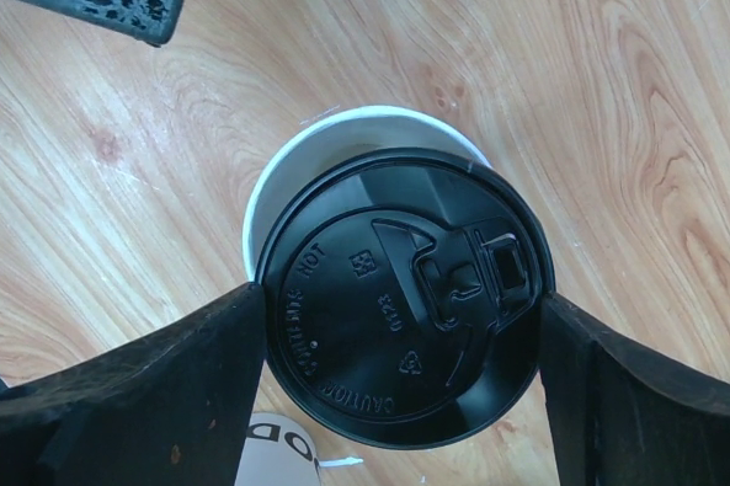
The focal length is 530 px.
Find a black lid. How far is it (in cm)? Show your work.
Location: (406, 270)
Opposite edges: (370, 444), (432, 150)
Apparent span = √((432 − 370)² + (444 − 150)²) = 300 px
Actual span ≈ 8.1 cm
Depth = focal length × actual span ÷ apparent span = 530 × 8.1 ÷ 300 = 14.3 cm
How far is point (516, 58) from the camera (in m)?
0.277
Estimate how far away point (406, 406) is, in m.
0.141
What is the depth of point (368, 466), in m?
0.309
